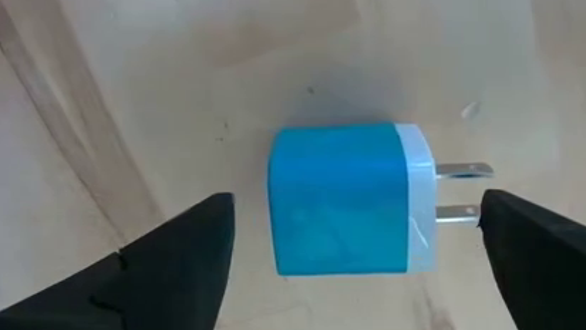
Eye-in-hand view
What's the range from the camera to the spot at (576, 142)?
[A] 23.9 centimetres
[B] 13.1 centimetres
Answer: B
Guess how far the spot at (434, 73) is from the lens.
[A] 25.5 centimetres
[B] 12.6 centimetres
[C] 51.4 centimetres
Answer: B
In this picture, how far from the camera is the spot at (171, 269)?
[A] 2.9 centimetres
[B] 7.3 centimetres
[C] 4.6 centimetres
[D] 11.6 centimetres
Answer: B
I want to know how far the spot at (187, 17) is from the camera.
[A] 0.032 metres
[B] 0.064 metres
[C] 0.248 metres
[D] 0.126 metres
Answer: D
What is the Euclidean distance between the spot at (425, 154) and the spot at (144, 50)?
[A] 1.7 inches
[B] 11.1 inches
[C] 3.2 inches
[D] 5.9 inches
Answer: C
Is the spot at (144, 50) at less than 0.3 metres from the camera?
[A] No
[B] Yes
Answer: B
